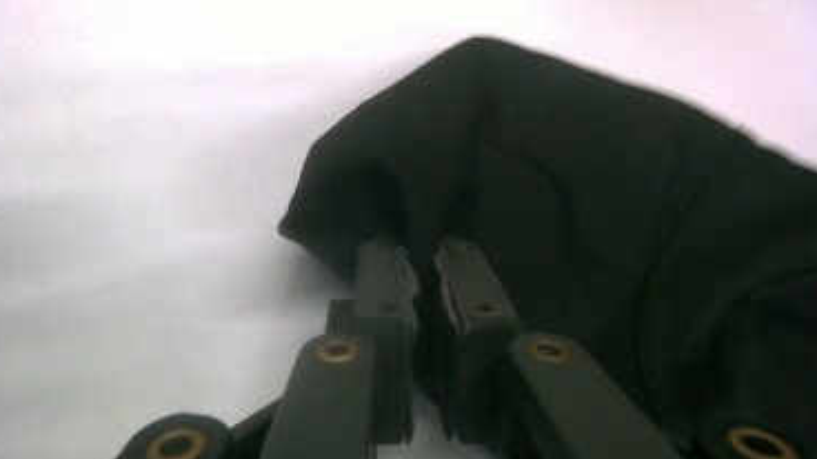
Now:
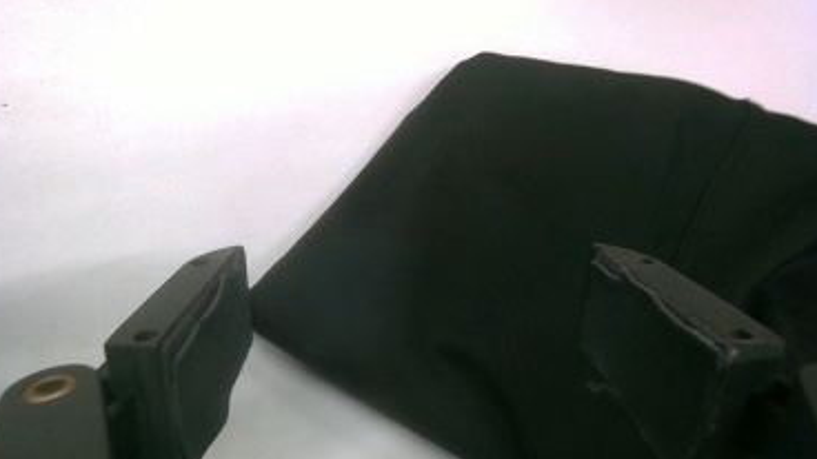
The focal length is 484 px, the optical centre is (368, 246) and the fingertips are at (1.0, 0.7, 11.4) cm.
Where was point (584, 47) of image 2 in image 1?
[584, 51]
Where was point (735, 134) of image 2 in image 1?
[725, 159]
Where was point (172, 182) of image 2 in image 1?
[156, 123]
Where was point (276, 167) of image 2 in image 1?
[268, 122]
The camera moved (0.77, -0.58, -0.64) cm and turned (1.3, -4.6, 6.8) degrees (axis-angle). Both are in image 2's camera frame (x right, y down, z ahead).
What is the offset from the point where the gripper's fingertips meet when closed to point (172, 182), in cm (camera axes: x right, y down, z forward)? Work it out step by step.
Same point in image 1: (156, 123)
Lens distortion: small
Corrected for the turn = (156, 123) rotated by (-1.3, 4.6, -6.8) degrees = (190, 161)
Parallax in y = 161 - 182 = -21 px
Pixels from centre = 161 - 246 = -85 px
Depth = (focal length * move down - pixels from centre * move ahead) / parallax = (484 * (-0.58) - (-85) * (-0.64)) / (-21) = (-280.72 - 54.4) / (-21) = -335.12 / (-21) = 16.0 cm
Right of the camera = (x - centre x) * depth / focal length = (172 - 368) * 16.0 / 484 = -6.5 cm
Down from the camera = (y - centre y) * depth / focal length = (182 - 246) * 16.0 / 484 = -2.1 cm
Offset = (right, down, depth) - fingertips = (-6.5, -2.1, 16.0) - (1.0, 0.7, 11.4) = (-7.5, -2.8, 4.6) cm
Would closing now pinch that exact spot? no
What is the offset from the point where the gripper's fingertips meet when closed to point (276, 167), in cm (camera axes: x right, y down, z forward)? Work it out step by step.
Same point in image 1: (268, 122)
Lens distortion: small
Corrected for the turn = (268, 122) rotated by (-1.3, 4.6, -6.8) degrees = (295, 145)
Parallax in y = 145 - 167 = -22 px
Pixels from centre = 145 - 246 = -101 px
Depth = (focal length * move down - pixels from centre * move ahead) / parallax = (484 * (-0.58) - (-101) * (-0.64)) / (-22) = (-280.72 - 64.64) / (-22) = -345.36 / (-22) = 15.7 cm
Right of the camera = (x - centre x) * depth / focal length = (276 - 368) * 15.7 / 484 = -3.0 cm
Down from the camera = (y - centre y) * depth / focal length = (167 - 246) * 15.7 / 484 = -2.6 cm
Offset = (right, down, depth) - fingertips = (-3.0, -2.6, 15.7) - (1.0, 0.7, 11.4) = (-4.0, -3.3, 4.3) cm
Would closing now pinch that exact spot? no
